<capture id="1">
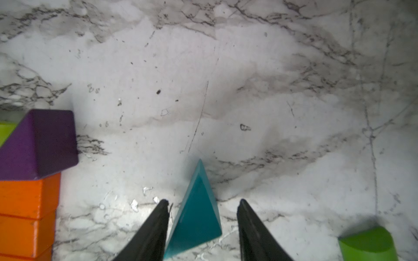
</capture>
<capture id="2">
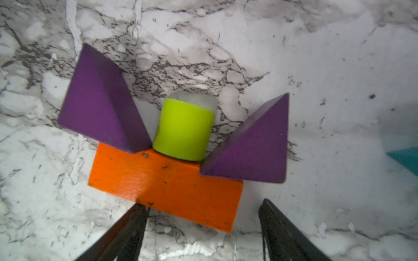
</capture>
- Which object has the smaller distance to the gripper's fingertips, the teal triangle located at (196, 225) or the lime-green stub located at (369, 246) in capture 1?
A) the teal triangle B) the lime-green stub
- A
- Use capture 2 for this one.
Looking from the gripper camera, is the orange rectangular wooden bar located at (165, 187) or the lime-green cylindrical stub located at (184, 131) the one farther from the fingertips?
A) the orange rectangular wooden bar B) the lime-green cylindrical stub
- B
